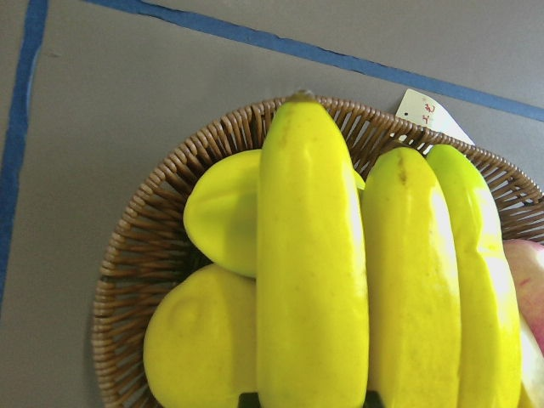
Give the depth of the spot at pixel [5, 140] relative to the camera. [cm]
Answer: Approximately 20.5cm
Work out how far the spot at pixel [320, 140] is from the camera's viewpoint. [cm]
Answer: Approximately 13.7cm
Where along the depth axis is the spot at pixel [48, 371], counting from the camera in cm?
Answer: Approximately 21.4cm
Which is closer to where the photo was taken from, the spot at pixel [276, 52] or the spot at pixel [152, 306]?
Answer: The spot at pixel [152, 306]
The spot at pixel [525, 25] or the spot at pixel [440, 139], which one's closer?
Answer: The spot at pixel [440, 139]
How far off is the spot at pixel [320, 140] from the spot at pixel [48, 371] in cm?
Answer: Approximately 19.7cm
